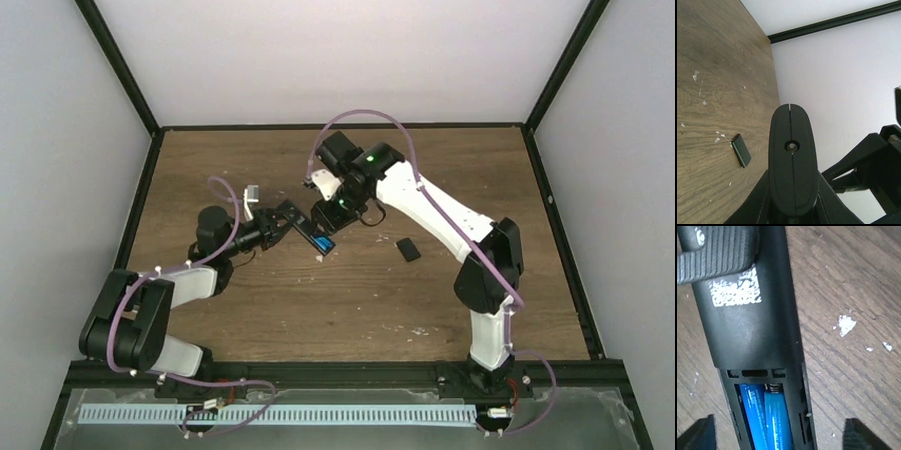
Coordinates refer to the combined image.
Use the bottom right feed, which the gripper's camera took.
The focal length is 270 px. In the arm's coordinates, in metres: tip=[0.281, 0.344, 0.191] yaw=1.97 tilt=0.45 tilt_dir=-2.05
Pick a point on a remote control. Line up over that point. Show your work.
Remote control: pixel (750, 311)
Spot straight below the gripper: (802, 416)
Offset right in the picture ≈ -0.015 m
Offset up in the picture ≈ 0.043 m
Picture right, in the arm's axes = (cos(yaw), sin(yaw)) = (cos(1.97), sin(1.97)) = (-0.389, 0.921)
Picture up, in the arm's axes = (-sin(yaw), cos(yaw)) = (-0.921, -0.389)
Move = offset right * picture right + offset up * picture up = -0.015 * (-0.389, 0.921) + 0.043 * (-0.921, -0.389) = (-0.034, -0.031) m
Target = tip + move = (0.281, 0.344) + (-0.034, -0.031) = (0.247, 0.313) m
Distance to move = sqrt((-0.034)^2 + (-0.031)^2) = 0.046 m
Lined up to begin with (within 0.02 m)? 0.046 >= 0.02, so no
